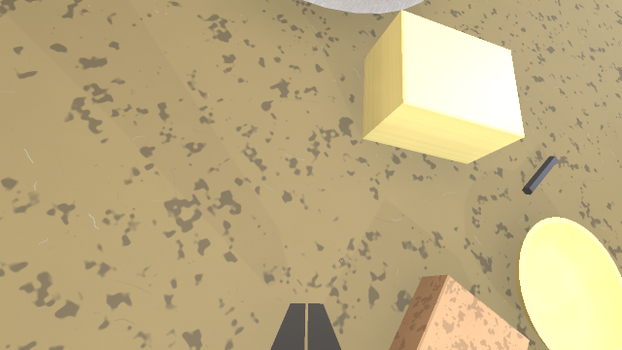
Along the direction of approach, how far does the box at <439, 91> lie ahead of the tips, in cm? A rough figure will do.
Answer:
roughly 3 cm
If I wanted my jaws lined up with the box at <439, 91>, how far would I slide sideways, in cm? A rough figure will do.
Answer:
6 cm right
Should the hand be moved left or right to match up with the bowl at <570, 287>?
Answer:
right
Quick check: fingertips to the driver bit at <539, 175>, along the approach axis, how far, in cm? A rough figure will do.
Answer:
roughly 8 cm
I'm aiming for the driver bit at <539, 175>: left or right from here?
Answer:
right
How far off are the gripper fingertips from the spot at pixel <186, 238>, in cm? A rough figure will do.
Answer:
roughly 6 cm
